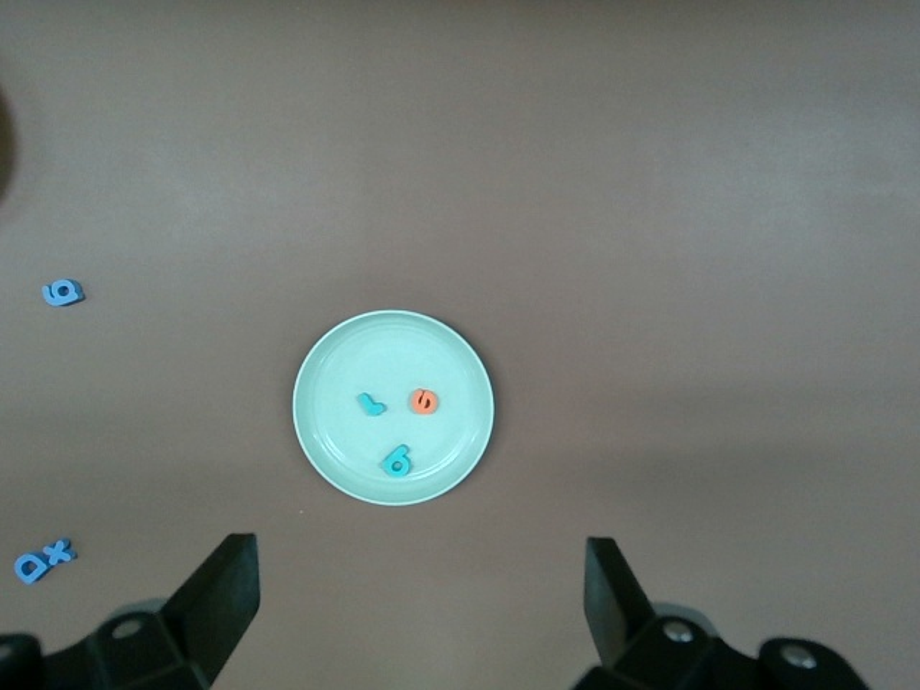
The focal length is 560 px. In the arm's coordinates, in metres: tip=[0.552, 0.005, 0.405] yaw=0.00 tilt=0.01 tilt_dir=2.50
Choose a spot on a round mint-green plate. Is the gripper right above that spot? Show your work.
Round mint-green plate: at (360, 377)
Where the gripper would land: (452, 363)
Gap right in the picture ≈ -0.095 m
Gap up in the picture ≈ -0.013 m
Picture right, in the arm's axes = (cos(yaw), sin(yaw)) = (cos(0.00), sin(0.00)) = (1.000, 0.000)
Picture up, in the arm's axes = (-sin(yaw), cos(yaw)) = (0.000, 1.000)
Move = gap right * picture right + gap up * picture up = -0.095 * (1.000, 0.000) + (-0.013) * (0.000, 1.000) = (-0.095, -0.013) m
Goal = tip + move = (0.552, 0.005) + (-0.095, -0.013) = (0.457, -0.008) m
Distance to move = sqrt((-0.095)^2 + (-0.013)^2) = 0.096 m
Lined up (within 0.02 m)? 0.096 >= 0.02, so no
